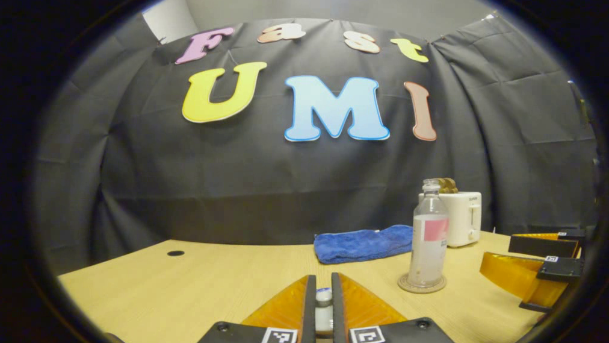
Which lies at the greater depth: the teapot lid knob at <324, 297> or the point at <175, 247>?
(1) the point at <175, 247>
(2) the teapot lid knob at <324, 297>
1
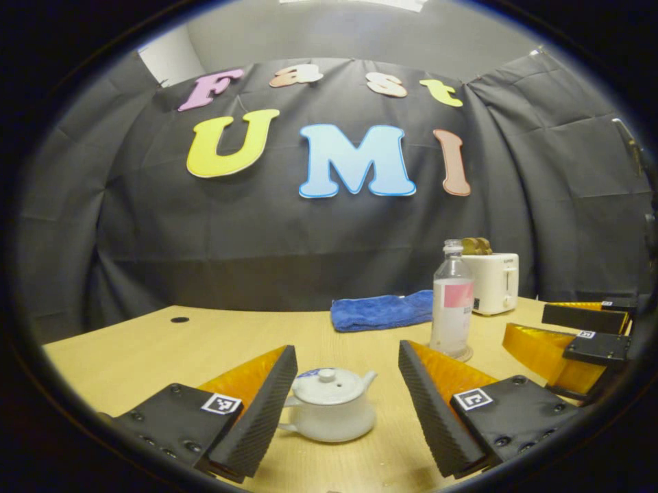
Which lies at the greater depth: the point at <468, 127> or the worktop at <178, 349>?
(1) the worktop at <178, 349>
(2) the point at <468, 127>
2
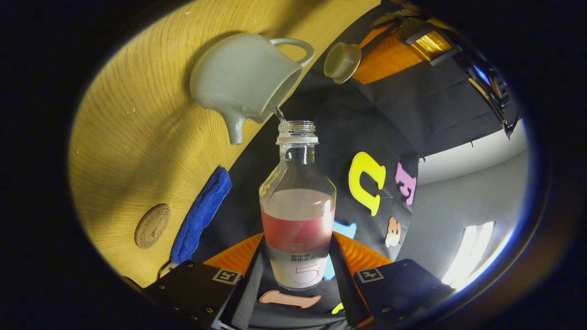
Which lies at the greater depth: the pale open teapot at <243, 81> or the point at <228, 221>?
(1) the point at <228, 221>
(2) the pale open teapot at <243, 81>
1
